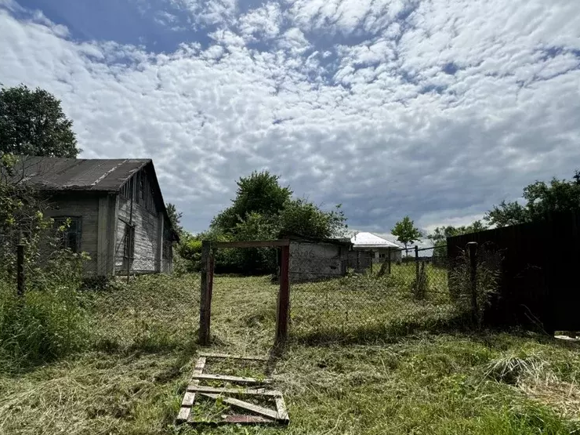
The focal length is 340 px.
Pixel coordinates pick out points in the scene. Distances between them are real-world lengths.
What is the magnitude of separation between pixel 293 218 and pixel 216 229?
11280 millimetres

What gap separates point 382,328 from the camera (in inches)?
235

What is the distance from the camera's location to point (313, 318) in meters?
6.72

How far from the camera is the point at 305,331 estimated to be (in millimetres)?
5862

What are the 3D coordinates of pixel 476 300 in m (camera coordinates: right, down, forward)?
(3.25, 1.52, 6.36)

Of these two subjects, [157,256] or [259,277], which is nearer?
[157,256]

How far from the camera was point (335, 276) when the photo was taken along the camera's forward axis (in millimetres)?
17061

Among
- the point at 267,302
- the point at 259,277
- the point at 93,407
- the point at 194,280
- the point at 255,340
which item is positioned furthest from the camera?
the point at 259,277

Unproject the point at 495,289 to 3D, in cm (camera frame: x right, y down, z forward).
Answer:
(363, 134, 649)

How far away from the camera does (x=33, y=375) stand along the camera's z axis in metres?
3.70

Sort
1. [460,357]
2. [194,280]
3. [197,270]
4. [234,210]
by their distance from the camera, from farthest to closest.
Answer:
[234,210] → [197,270] → [194,280] → [460,357]

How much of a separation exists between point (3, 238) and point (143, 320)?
3502 millimetres

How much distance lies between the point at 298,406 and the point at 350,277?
8.98 meters

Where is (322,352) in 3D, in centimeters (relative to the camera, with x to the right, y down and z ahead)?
(48, 208, 516)

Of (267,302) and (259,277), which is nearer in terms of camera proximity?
(267,302)

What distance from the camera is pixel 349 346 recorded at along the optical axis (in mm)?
5463

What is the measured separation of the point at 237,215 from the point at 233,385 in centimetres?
2583

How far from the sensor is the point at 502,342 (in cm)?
555

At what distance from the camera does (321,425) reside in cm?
306

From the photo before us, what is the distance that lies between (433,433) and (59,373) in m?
4.21

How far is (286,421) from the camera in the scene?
3.10 m

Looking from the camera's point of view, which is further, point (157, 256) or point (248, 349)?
point (157, 256)

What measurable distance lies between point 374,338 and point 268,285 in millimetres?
8909
